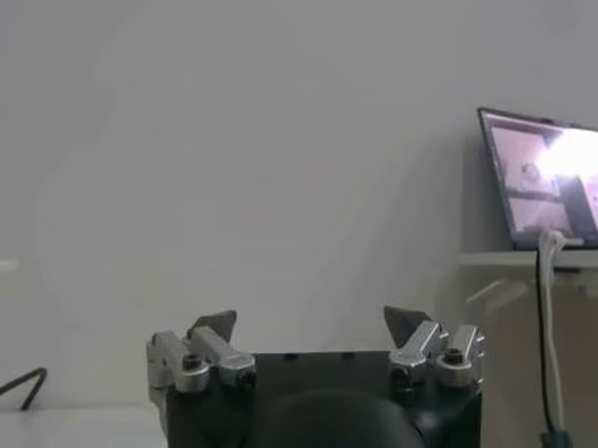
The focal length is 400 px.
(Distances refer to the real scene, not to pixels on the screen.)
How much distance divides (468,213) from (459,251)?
68mm

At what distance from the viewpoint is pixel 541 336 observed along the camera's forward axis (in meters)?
0.443

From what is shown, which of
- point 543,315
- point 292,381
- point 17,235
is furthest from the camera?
point 17,235

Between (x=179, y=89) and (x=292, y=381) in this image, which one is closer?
(x=292, y=381)

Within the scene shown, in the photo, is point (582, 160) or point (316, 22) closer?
point (316, 22)

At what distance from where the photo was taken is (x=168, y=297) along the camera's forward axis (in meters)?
0.550

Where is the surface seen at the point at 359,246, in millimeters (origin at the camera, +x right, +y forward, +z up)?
(96, 631, -36)

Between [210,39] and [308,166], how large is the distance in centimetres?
23.3

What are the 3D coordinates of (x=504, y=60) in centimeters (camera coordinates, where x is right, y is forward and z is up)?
(38.4, 74.6, 30.5)

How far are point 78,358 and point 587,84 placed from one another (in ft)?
3.345

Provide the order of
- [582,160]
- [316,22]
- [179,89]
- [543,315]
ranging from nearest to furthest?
[543,315]
[179,89]
[316,22]
[582,160]

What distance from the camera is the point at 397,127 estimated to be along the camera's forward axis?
668 mm

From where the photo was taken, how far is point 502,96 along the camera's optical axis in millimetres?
738

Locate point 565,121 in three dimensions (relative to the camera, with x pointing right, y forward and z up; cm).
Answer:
(52.5, 78.4, 20.2)

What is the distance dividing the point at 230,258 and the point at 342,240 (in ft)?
0.571

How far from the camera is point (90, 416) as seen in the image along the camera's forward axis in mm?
479

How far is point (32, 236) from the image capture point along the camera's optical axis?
510 millimetres

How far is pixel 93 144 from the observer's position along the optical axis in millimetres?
536

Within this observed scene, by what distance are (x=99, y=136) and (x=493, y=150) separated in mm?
597

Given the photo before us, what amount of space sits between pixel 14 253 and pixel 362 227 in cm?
47.9

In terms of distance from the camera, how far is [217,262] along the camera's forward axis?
22.47 inches

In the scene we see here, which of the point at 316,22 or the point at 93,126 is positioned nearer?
the point at 93,126

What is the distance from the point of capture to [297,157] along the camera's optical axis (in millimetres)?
615
